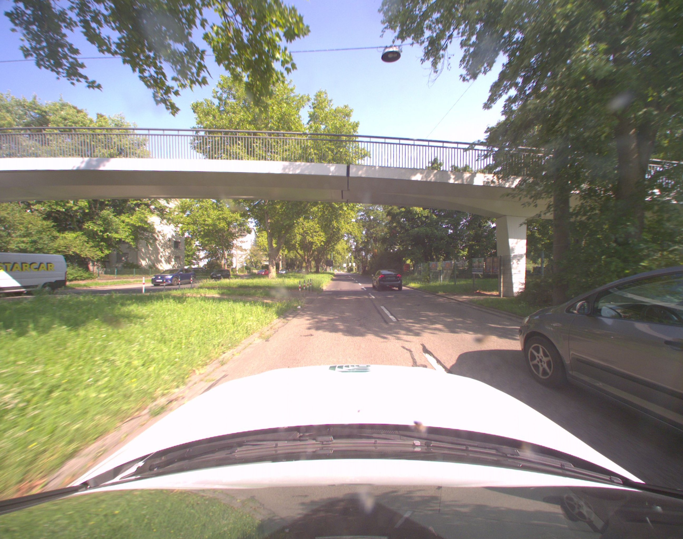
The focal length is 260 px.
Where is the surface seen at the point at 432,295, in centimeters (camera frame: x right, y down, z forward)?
(464, 149, 1373)

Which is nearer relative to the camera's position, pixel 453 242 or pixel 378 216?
pixel 453 242

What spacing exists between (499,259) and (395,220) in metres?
17.0

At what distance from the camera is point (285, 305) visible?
1012cm

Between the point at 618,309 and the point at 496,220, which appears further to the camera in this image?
the point at 496,220

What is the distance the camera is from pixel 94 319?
17.3 feet

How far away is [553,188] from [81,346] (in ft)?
34.4

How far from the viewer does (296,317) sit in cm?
833

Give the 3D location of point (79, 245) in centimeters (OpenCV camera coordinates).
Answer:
(-2521, -212, 2416)

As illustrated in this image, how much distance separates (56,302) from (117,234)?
83.0 ft

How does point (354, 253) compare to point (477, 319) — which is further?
point (354, 253)

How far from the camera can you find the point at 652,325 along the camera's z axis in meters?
2.09

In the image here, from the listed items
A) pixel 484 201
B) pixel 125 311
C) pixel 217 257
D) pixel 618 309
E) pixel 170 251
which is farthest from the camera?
pixel 217 257

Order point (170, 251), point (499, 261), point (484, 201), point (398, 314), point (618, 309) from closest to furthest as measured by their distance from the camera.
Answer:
point (618, 309), point (398, 314), point (484, 201), point (499, 261), point (170, 251)

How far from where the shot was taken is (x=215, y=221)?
1465 inches

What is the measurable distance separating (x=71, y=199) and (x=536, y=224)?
21.9 meters

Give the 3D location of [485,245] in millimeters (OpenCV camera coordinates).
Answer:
(14456, -2311, 26582)

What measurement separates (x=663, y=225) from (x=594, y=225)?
1.12m

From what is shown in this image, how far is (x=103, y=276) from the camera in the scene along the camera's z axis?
2790 cm

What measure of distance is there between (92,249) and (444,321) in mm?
32068

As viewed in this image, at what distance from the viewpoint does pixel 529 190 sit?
7171 mm

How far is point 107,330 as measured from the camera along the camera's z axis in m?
4.39

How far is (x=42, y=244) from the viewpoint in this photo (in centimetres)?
2113
